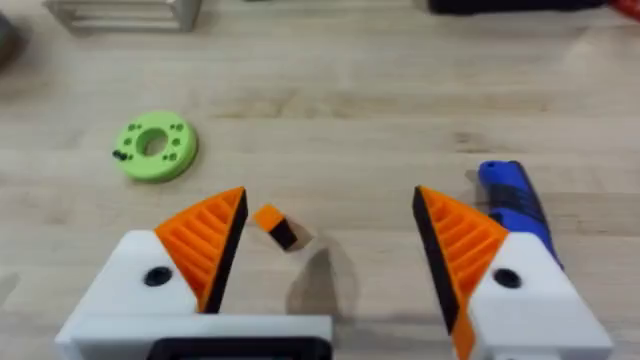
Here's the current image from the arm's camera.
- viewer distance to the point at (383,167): 406 mm
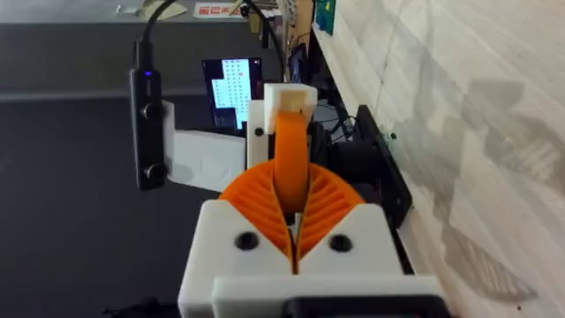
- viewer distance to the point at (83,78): 3428 mm
